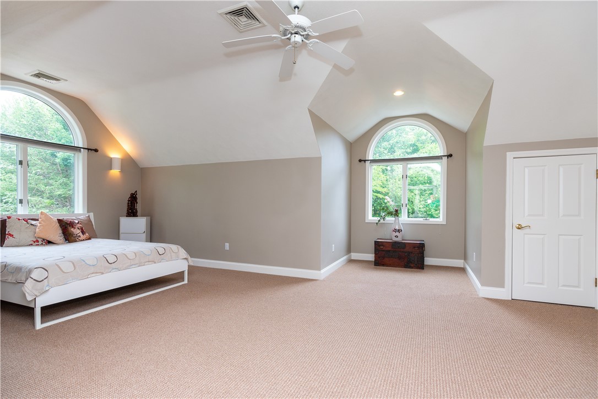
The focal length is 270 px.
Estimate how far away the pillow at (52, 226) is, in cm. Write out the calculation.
Opposite edges: (35, 231), (66, 242)
Real size ~ 48.3 cm
Size in pixels = sqrt((66 - 35)**2 + (242 - 231)**2) = 33 px
Depth = focal length * real size / size in pixels = 270 * 48.3 / 33 = 395.2 cm
